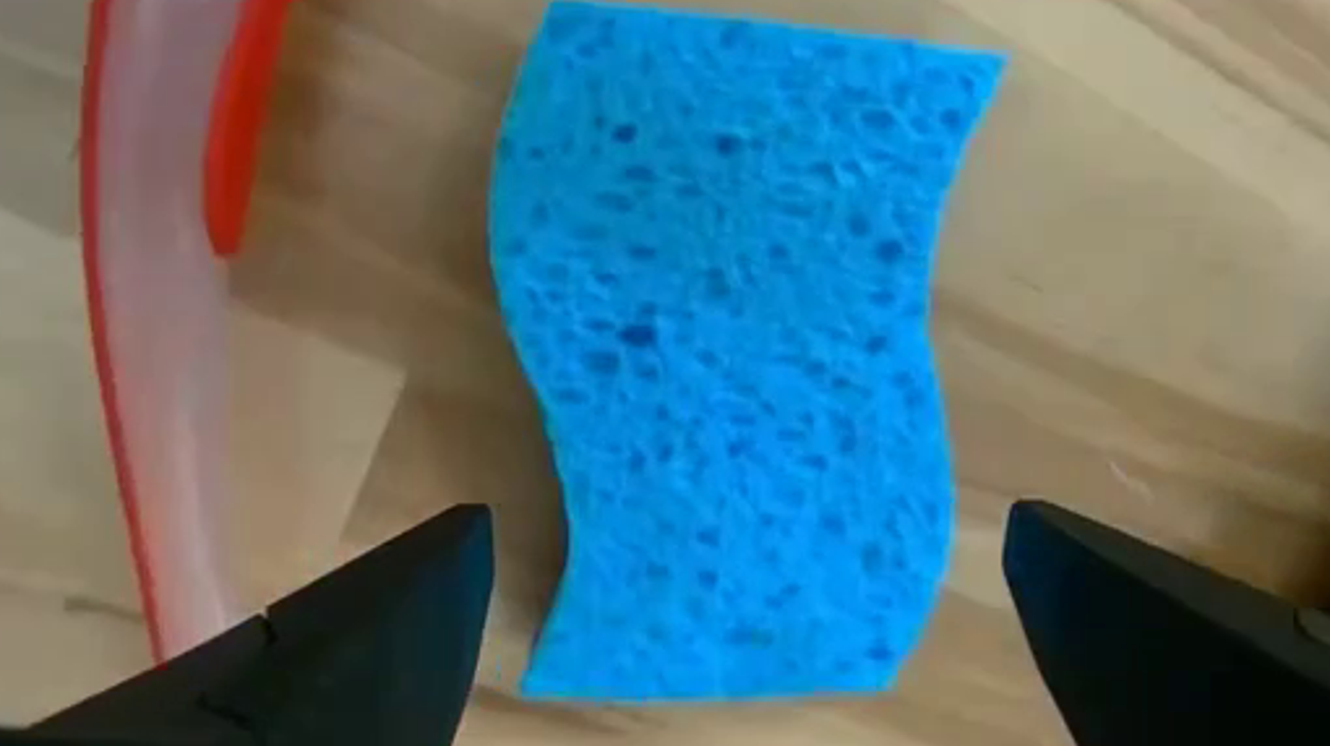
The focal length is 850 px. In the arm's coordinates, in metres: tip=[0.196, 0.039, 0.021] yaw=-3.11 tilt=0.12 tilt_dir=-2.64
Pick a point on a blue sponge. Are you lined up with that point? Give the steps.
Blue sponge: pixel (734, 350)
Spot straight below the gripper: (737, 460)
Error right in the picture ≈ 0.000 m
Error up in the picture ≈ 0.018 m
Picture right, in the arm's axes = (cos(yaw), sin(yaw)) = (cos(-3.11), sin(-3.11)) = (-1.000, -0.032)
Picture up, in the arm's axes = (-sin(yaw), cos(yaw)) = (0.032, -1.000)
Move = error right * picture right + error up * picture up = 0.000 * (-1.000, -0.032) + 0.018 * (0.032, -1.000) = (0.001, -0.018) m
Target = tip + move = (0.196, 0.039) + (0.001, -0.018) = (0.197, 0.021) m
Length of the move = sqrt(0.001^2 + (-0.018)^2) = 0.018 m
Lined up (within 0.02 m)? 0.018 < 0.02, so yes
